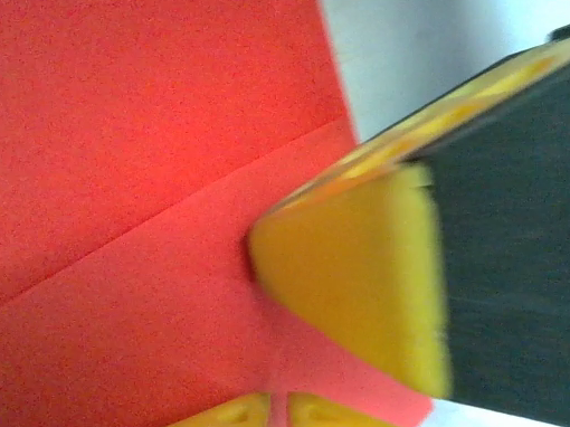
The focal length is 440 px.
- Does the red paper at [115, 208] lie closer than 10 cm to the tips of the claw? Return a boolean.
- true
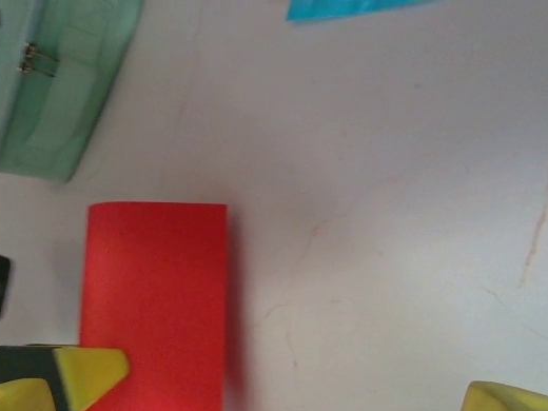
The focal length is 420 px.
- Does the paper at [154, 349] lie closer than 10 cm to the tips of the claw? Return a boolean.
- false
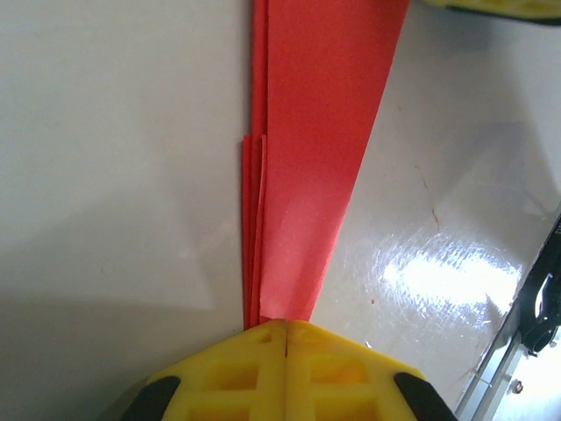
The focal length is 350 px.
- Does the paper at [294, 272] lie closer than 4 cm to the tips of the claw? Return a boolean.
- true
